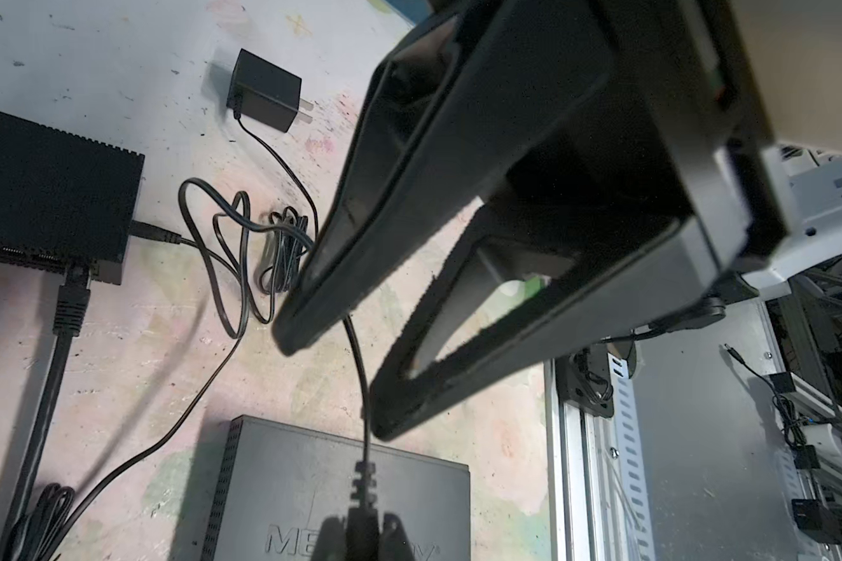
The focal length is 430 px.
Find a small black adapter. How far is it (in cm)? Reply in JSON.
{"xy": [262, 96], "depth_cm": 31.1}
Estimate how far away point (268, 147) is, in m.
0.33
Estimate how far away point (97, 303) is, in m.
0.23
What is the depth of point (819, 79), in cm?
7.2
